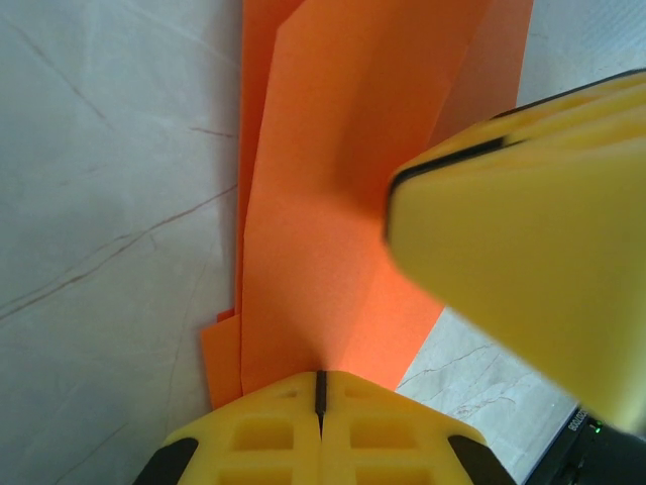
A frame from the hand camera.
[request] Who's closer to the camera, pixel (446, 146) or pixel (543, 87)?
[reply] pixel (446, 146)
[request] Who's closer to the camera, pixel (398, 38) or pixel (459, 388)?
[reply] pixel (398, 38)
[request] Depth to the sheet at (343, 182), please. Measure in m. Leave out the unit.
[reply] 0.079
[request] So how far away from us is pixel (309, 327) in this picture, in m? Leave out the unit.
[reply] 0.084
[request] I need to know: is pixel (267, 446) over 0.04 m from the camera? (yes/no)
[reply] yes
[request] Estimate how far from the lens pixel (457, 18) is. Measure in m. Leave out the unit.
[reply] 0.087
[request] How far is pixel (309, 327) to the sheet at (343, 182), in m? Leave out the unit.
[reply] 0.031
